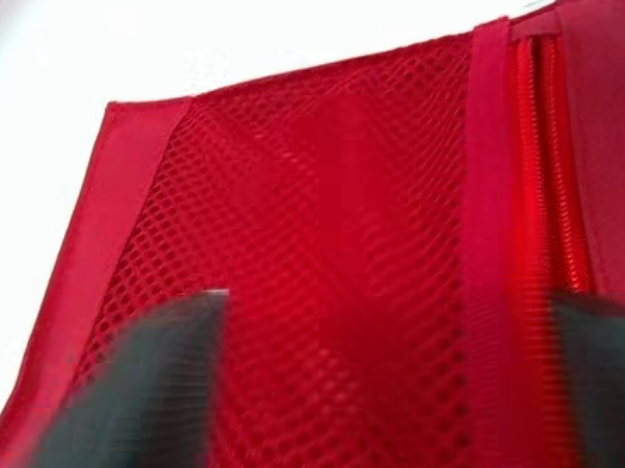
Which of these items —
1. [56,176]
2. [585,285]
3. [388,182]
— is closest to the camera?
[585,285]

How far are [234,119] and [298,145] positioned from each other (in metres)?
0.030

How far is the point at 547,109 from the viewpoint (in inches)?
4.85

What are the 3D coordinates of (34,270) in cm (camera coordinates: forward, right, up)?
(16.6, -8.4, -1.1)

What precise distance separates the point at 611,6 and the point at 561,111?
37 millimetres

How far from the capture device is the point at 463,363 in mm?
98

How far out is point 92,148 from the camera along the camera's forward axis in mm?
192

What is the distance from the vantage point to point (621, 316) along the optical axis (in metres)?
0.080

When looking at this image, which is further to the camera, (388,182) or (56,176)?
(56,176)

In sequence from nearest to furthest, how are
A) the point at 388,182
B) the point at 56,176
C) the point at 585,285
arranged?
the point at 585,285
the point at 388,182
the point at 56,176

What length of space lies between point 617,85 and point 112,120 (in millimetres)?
158

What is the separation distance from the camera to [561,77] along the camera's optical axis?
0.128m

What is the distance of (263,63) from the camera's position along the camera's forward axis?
0.186 m

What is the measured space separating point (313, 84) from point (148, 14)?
0.360 feet

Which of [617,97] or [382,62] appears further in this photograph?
[382,62]

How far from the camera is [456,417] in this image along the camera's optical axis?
3.69 inches

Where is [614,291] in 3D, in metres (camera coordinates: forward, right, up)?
(0.098, 0.055, -0.011)

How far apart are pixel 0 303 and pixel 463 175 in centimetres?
13.6

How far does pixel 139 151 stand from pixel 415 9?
0.326 feet

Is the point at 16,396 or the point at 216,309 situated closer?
the point at 216,309

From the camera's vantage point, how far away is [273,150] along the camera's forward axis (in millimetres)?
159

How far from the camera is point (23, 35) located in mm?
278

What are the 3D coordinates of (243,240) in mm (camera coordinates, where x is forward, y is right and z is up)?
(140, -17, -2)
